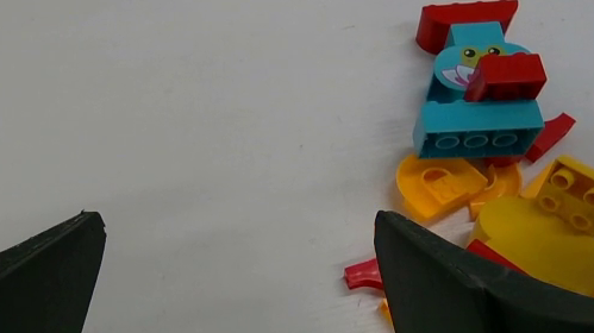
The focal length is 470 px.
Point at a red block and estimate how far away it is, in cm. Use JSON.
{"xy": [502, 77], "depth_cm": 25.0}
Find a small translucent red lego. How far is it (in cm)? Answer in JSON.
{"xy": [557, 127], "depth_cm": 28.4}
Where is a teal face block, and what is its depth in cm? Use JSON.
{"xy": [460, 129], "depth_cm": 25.6}
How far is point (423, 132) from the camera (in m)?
0.27
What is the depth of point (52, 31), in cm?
41.4
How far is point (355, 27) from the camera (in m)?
0.36
